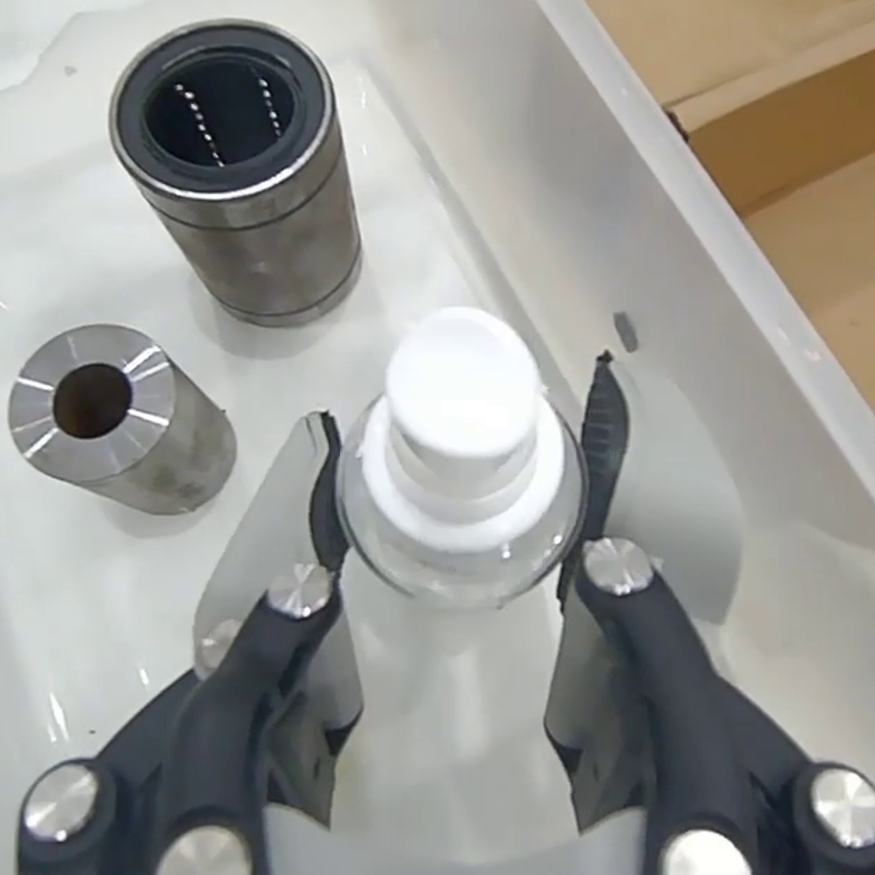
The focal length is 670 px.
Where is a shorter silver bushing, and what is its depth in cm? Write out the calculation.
Position in the image: (106, 412)
Edges: (98, 493), (153, 341)
Apparent span = √((153 - 98)² + (493 - 341)²) = 162 px
Real span ≈ 3.7 cm
Depth = focal length × real span / apparent span = 670 × 3.7 / 162 = 15.3 cm
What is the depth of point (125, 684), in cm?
18.1
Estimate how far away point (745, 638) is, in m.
0.180
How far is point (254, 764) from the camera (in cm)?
6.8
